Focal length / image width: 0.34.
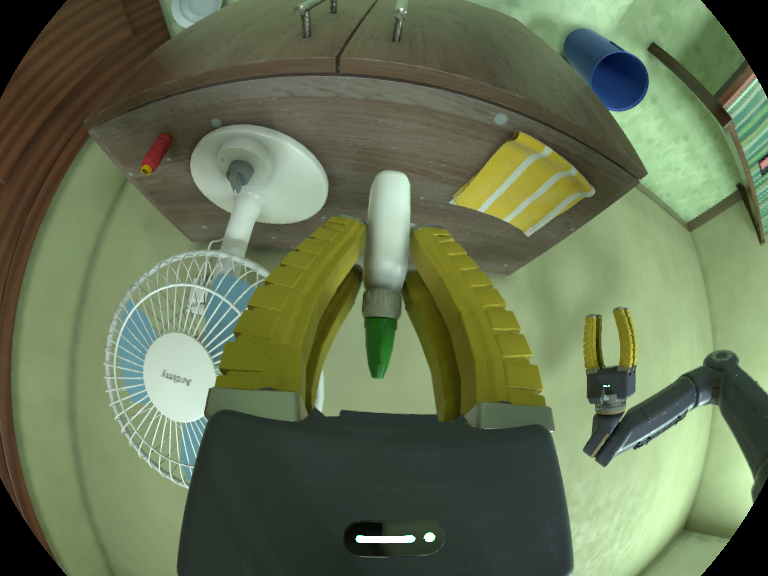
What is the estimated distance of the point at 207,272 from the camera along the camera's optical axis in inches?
20.27

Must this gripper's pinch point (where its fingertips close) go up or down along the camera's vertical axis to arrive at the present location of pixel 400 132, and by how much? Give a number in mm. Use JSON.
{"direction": "up", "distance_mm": 146}

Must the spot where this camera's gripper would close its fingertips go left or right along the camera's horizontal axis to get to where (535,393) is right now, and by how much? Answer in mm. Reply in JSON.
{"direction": "right", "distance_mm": 45}

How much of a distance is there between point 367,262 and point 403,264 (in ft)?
0.058

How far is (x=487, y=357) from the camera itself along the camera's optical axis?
74 millimetres

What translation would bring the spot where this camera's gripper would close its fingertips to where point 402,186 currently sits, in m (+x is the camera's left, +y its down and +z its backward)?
(-0.010, -0.038, 0.014)

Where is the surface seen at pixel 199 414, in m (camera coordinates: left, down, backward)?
(0.153, 0.105, -0.158)

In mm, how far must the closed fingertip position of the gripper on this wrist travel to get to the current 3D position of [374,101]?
169

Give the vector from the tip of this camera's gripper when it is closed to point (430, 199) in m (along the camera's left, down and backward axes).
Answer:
(-0.065, -0.108, -0.200)

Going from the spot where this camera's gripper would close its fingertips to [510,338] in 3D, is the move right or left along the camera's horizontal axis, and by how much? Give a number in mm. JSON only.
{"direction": "right", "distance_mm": 42}

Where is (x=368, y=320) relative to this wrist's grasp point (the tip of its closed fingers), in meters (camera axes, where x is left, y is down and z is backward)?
(0.008, 0.033, 0.016)

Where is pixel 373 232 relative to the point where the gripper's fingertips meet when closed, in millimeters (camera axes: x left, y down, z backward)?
(6, -10, 20)

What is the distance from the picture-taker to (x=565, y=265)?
640 mm

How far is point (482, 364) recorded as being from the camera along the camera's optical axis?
0.237ft

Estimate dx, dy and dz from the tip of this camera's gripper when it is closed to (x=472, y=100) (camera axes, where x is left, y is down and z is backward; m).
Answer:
(-0.082, -0.157, -0.040)

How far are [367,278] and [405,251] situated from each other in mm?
24

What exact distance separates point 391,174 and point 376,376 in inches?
4.23

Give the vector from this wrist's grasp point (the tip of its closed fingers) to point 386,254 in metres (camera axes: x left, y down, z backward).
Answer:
(-0.001, 0.001, 0.025)

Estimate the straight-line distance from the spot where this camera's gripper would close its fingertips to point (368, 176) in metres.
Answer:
0.208

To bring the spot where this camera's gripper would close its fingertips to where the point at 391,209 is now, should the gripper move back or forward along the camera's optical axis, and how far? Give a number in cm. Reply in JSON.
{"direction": "back", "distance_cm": 2.0}
